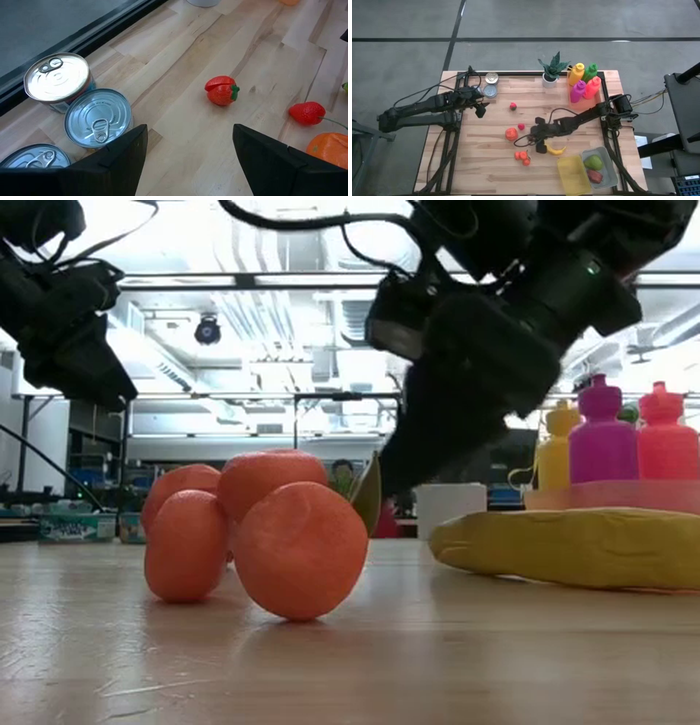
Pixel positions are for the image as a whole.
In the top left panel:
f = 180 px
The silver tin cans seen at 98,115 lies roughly 17 centimeters from the fingertips.
